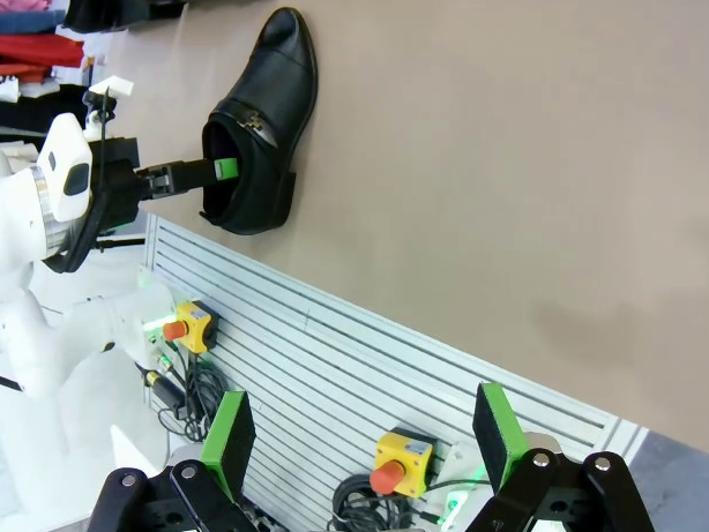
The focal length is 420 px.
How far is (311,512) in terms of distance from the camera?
29.04 inches

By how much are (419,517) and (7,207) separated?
0.682 m

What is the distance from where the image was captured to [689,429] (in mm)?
271

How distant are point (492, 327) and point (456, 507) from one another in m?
0.300

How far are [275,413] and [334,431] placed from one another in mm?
140

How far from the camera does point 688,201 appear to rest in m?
0.264

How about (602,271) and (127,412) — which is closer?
(602,271)

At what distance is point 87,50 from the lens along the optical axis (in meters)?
2.547

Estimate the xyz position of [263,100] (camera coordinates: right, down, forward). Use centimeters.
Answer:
(-9.7, -17.7, 42.0)

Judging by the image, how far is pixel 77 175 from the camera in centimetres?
29.0

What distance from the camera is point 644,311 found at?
295mm

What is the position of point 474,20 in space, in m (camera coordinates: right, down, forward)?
(0.114, -0.236, 0.343)

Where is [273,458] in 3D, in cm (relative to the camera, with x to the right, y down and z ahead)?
(-16.5, 38.9, 77.7)

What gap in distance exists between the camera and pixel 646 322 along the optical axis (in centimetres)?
29.4

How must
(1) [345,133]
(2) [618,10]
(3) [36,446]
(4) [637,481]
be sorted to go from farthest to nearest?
(3) [36,446] > (4) [637,481] > (1) [345,133] > (2) [618,10]

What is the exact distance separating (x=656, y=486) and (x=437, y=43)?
1413mm

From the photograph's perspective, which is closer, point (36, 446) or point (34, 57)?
point (36, 446)

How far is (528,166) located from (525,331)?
5.82 inches

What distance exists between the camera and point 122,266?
1.101 m

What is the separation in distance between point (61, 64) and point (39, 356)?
147.9 centimetres

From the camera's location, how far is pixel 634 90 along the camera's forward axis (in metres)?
0.276

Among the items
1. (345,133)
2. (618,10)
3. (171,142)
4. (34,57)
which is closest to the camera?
(618,10)
